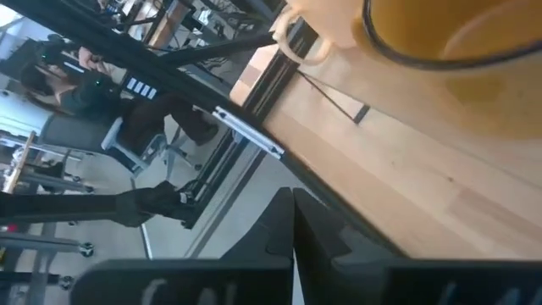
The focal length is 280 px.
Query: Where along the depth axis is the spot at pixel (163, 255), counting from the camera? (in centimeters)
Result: The camera is 231.3 cm from the spot at pixel (163, 255).
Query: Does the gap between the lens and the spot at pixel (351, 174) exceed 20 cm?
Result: yes
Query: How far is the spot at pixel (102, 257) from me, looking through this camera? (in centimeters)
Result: Roughly 307.3 cm from the viewpoint.
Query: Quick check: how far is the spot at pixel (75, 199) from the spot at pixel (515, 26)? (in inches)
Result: 23.6 in
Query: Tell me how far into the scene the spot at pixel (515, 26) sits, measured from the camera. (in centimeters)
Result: Its depth is about 17.9 cm.
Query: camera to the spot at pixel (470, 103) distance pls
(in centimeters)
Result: The spot at pixel (470, 103) sits about 18.7 cm away.
